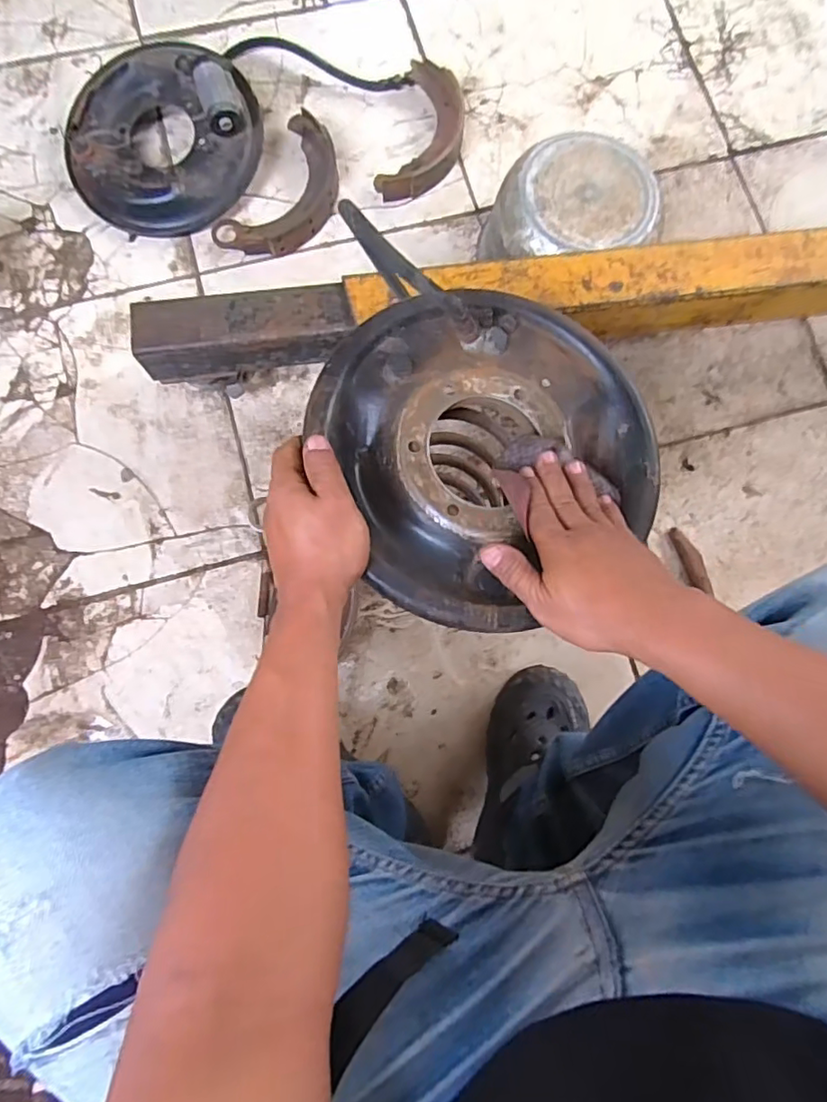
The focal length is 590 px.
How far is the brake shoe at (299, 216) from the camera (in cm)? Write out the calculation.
Edge pixels: (313, 116), (220, 248)
Actual span across the line of sight ≈ 23.1 cm
Span in the image = sqrt((313 - 220)^2 + (248 - 116)^2) = 161 px
Distance = focal length * actual span / span in the image = 590 * 23.1 / 161 = 84.7 cm
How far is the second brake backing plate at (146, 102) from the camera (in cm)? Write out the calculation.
Edge pixels: (64, 139), (263, 139)
Actual span across the line of sight ≈ 27.1 cm
Span in the image = 263 - 64 = 199 px
Distance = focal length * actual span / span in the image = 590 * 27.1 / 199 = 80.3 cm
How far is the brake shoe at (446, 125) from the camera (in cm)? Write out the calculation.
Edge pixels: (432, 62), (388, 202)
Actual span across the line of sight ≈ 21.8 cm
Span in the image = sqrt((432 - 388)^2 + (202 - 62)^2) = 147 px
Distance = focal length * actual span / span in the image = 590 * 21.8 / 147 = 87.5 cm
